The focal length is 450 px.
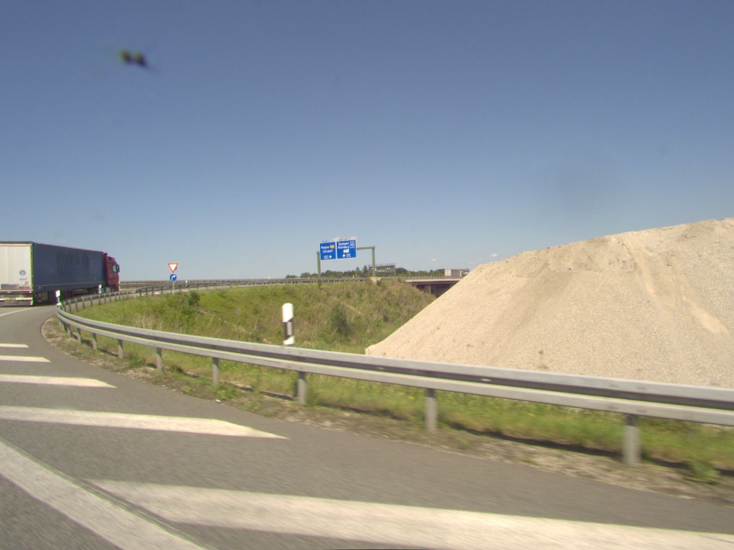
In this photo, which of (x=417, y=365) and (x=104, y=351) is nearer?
(x=104, y=351)

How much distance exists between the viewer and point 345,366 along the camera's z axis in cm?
3363

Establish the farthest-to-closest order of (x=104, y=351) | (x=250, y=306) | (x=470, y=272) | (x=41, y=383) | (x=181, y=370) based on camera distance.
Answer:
(x=250, y=306), (x=470, y=272), (x=104, y=351), (x=181, y=370), (x=41, y=383)

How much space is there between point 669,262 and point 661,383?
33.0 ft

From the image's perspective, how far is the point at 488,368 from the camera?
1008 inches

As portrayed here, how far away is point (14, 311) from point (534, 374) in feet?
91.8

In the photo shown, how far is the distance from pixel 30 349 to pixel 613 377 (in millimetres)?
23047

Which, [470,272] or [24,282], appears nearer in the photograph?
[24,282]

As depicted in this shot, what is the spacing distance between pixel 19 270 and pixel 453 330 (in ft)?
92.7

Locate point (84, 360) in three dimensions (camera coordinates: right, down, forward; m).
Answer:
(-6.29, 1.83, 10.16)

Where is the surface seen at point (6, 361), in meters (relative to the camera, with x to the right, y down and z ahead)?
(-7.54, 1.74, 9.59)

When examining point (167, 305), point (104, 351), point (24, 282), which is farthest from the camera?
point (167, 305)

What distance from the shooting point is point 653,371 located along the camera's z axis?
21303 mm

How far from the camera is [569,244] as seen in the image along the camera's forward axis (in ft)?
107

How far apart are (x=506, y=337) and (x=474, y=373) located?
10.3ft

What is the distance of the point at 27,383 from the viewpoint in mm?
7352

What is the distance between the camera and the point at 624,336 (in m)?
23.5

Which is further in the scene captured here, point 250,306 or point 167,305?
point 250,306

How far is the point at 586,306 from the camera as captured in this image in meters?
26.1

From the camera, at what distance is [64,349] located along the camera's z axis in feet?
38.7

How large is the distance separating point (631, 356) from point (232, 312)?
37.4 meters

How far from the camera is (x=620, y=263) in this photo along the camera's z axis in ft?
94.3

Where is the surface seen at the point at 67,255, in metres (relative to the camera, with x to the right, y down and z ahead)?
(-22.43, -1.41, 34.30)
